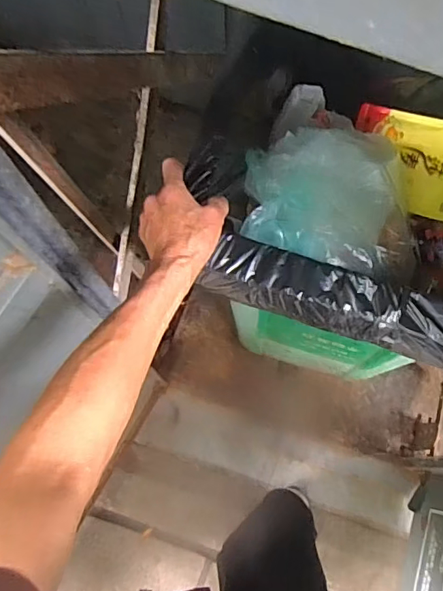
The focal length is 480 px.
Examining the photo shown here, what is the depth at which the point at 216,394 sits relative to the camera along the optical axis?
3.936ft

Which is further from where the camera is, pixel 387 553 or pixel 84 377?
pixel 387 553

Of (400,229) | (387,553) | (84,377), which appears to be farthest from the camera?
(387,553)

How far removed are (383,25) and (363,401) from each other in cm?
111.4

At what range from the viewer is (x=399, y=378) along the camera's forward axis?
1.147 meters

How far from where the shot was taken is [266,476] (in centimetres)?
114.0

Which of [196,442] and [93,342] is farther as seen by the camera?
[196,442]

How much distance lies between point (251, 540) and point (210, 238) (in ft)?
1.662

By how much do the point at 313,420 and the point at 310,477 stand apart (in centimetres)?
13.7

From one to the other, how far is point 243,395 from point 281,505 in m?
0.471

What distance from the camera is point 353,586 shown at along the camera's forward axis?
1.061 metres

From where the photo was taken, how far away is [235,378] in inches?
47.47

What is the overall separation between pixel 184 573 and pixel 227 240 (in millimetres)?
938

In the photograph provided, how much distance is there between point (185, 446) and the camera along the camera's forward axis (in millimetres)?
1179

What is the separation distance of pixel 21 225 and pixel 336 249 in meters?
0.384

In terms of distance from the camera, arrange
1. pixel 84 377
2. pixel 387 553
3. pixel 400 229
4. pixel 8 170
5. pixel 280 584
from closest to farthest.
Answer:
pixel 84 377
pixel 8 170
pixel 280 584
pixel 400 229
pixel 387 553

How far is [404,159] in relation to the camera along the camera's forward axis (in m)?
0.783

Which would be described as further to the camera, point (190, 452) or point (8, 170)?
point (190, 452)

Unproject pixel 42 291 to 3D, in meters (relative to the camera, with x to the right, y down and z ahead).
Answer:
(-0.171, 0.000, 0.505)

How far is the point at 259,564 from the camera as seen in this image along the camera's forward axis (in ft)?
2.184

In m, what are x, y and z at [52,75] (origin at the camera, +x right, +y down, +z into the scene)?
(-0.149, -0.197, 0.490)

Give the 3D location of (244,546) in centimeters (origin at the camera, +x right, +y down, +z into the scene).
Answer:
(3.8, 40.4, 73.9)

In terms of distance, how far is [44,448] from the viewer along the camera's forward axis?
0.345 m
